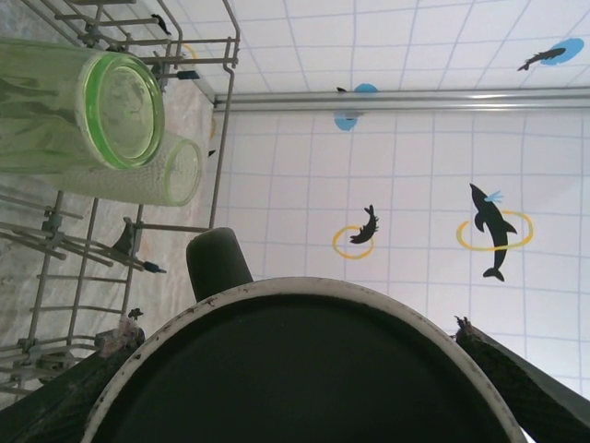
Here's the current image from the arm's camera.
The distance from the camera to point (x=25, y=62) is 17 centimeters.
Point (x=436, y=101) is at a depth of 70 centimeters.
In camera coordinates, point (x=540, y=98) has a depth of 67 centimeters.
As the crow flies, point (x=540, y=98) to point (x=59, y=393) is 83 centimeters.
